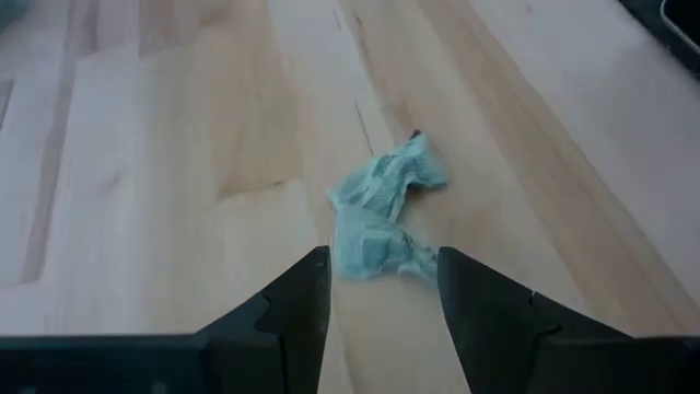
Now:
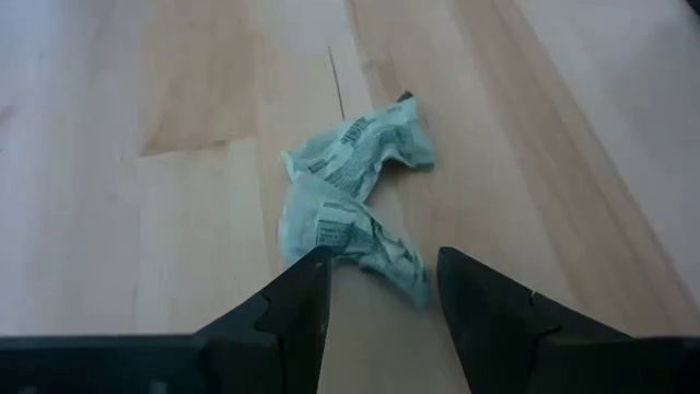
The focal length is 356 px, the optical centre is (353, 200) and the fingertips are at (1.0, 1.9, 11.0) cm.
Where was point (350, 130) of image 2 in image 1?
[378, 165]
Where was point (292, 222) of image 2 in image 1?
[342, 244]
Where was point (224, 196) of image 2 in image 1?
[286, 226]
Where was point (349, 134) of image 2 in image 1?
[377, 168]
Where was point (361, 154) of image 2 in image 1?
[389, 183]
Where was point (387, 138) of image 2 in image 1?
[408, 167]
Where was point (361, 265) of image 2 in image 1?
[399, 271]
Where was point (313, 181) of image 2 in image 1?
[354, 210]
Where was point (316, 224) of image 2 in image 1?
[362, 243]
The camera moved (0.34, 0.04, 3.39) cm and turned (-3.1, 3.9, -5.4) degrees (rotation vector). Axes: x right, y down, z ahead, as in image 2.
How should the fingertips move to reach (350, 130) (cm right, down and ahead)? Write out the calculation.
In image 1: (378, 165)
Lens distortion: small
With the camera's turn undone = (378, 165) rotated by (3.1, -3.9, 5.4) degrees = (358, 147)
Parallax in y = 147 - 130 = 17 px
Pixels from centre = 147 - 200 = -53 px
Depth = (focal length * move down - pixels from centre * move ahead) / parallax = (356 * 0.04 - (-53) * 3.39) / 17 = (14.24 - (-179.67)) / 17 = 193.91 / 17 = 11.4 cm
Right of the camera = (x - centre x) * depth / focal length = (350 - 353) * 11.4 / 356 = -0.1 cm
Down from the camera = (y - centre y) * depth / focal length = (130 - 200) * 11.4 / 356 = -2.2 cm
Offset = (right, down, depth) - fingertips = (-0.1, -2.2, 11.4) - (1.0, 1.9, 11.0) = (-1.1, -4.1, 0.4) cm
Between the fingers? no
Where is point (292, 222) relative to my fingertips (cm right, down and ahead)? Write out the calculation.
In image 1: (342, 244)
Lens distortion: small
With the camera's turn undone = (342, 244) rotated by (3.1, -3.9, 5.4) degrees = (315, 222)
Parallax in x = 315 - 292 = 23 px
Pixels from centre = 315 - 353 = -38 px
Depth = (focal length * move right - pixels from centre * move ahead) / parallax = (356 * 0.34 - (-38) * 3.39) / 23 = (121.04 - (-128.82)) / 23 = 249.86 / 23 = 10.9 cm
Right of the camera = (x - centre x) * depth / focal length = (292 - 353) * 10.9 / 356 = -1.9 cm
Down from the camera = (y - centre y) * depth / focal length = (222 - 200) * 10.9 / 356 = 0.7 cm
Offset = (right, down, depth) - fingertips = (-1.9, 0.7, 10.9) - (1.0, 1.9, 11.0) = (-2.9, -1.2, -0.1) cm
Between the fingers? maybe
